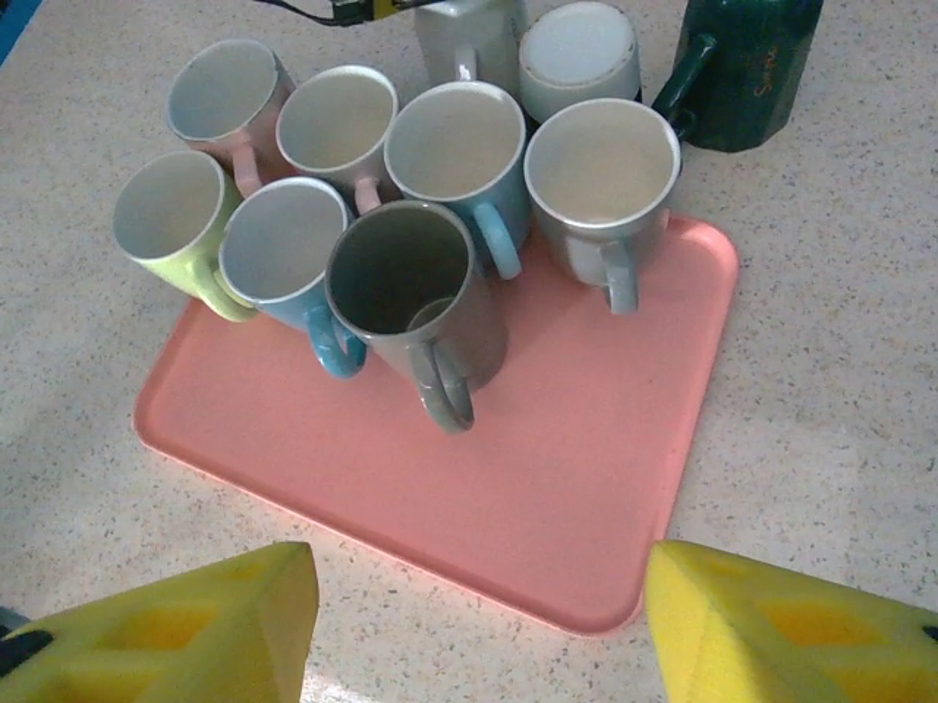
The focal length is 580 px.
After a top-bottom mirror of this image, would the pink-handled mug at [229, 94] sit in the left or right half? left
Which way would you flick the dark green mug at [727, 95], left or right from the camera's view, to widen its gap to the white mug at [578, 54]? right
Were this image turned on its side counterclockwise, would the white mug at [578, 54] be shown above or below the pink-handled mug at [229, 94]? above
